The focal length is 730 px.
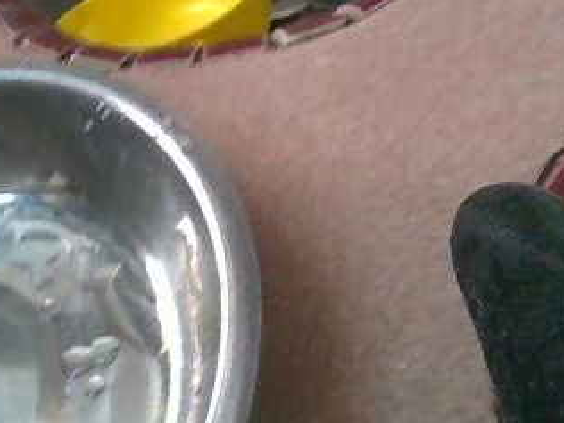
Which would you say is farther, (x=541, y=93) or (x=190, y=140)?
(x=541, y=93)

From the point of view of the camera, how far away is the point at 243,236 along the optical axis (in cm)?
11.9

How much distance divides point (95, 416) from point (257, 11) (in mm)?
267

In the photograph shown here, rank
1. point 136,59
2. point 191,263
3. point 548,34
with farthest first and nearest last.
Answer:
point 136,59 → point 548,34 → point 191,263

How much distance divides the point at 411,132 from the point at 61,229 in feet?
0.26

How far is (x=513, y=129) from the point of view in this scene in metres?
0.15

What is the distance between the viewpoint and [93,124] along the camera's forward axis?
144 mm

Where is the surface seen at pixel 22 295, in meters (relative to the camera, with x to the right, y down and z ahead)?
(-0.055, 0.018, 0.147)

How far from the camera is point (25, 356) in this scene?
140 millimetres

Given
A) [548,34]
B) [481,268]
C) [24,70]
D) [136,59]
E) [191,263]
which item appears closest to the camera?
[481,268]

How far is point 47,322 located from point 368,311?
0.06 meters

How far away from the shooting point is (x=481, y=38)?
0.561 ft

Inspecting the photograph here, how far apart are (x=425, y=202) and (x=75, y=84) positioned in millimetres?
75

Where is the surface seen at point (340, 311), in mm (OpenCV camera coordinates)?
(10, 18, 136)

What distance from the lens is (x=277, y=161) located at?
0.523 feet

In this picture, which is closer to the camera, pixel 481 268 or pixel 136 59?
pixel 481 268

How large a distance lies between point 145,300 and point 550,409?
7.9 cm

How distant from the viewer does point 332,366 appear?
0.13 m

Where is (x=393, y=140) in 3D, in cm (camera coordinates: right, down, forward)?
(2.3, -1.5, 15.7)

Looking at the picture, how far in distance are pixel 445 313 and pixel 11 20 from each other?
166 mm

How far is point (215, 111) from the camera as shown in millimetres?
173

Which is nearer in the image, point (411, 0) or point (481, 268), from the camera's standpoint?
point (481, 268)

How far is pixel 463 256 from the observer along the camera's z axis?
10.1 cm
